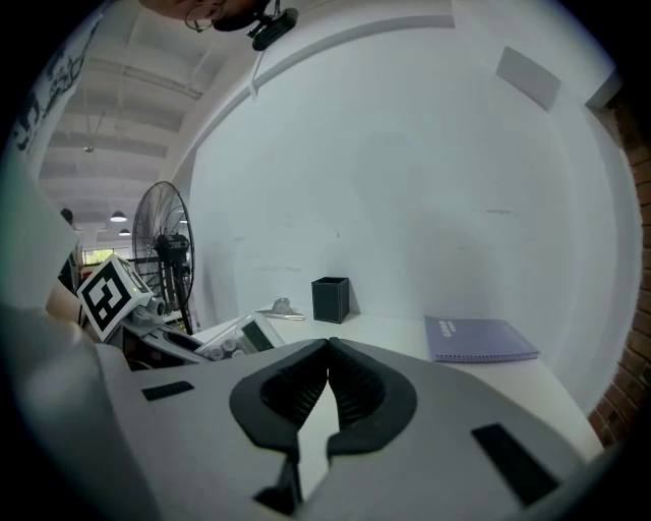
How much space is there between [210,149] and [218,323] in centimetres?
147.7

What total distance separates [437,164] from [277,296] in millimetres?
754

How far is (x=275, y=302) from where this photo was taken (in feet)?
1.682

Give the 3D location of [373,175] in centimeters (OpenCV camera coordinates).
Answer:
(14.4, -25.9, 42.8)

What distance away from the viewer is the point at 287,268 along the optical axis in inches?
23.89

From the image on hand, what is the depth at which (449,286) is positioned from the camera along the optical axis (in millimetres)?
355

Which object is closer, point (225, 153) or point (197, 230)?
point (225, 153)

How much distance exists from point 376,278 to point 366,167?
0.349 metres

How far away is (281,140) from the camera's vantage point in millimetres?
590

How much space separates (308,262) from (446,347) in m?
0.476

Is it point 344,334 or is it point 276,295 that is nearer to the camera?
point 344,334

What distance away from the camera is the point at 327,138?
48.9 cm

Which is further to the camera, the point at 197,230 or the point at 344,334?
the point at 197,230

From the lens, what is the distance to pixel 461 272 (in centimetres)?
33.7

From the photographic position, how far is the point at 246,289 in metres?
0.754

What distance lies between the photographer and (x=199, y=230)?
1045mm

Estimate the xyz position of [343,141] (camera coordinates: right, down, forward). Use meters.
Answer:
(0.057, -0.415, 0.462)

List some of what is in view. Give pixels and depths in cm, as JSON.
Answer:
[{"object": "calculator", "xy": [236, 339], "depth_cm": 16.8}]
